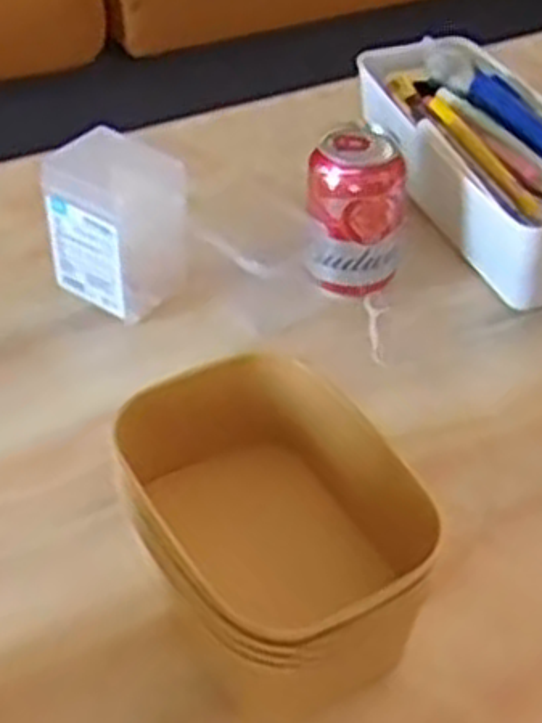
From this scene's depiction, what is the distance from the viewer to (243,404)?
1.857ft

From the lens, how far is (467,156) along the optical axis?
779mm

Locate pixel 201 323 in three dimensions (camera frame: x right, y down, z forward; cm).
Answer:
(-4.6, -2.6, 75.8)

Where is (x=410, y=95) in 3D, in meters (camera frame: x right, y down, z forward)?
(0.108, -0.206, 0.860)

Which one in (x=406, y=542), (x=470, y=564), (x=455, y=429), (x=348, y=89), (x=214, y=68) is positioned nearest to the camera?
(x=406, y=542)

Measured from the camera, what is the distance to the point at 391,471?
0.55m

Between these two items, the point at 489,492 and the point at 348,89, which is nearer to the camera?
the point at 489,492

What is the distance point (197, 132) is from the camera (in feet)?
3.03

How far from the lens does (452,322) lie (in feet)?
2.47

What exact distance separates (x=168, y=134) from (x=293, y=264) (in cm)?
21.7

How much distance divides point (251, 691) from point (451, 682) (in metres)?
0.10

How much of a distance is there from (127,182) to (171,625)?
0.30 m

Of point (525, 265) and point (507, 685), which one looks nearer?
point (507, 685)

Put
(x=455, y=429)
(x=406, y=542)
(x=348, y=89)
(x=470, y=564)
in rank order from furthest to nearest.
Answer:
(x=348, y=89) → (x=455, y=429) → (x=470, y=564) → (x=406, y=542)

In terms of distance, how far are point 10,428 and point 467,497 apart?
0.28 metres

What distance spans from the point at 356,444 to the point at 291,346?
0.19 meters

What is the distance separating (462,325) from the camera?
75.0 cm

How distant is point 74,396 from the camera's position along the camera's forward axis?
2.328 ft

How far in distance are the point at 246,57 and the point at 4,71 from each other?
1.011 feet

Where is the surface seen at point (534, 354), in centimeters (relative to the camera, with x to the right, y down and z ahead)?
(17.1, -0.5, 72.9)

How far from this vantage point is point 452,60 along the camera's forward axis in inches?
33.97

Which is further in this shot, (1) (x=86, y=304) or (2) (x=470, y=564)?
(1) (x=86, y=304)

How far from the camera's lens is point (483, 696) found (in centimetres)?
55.5
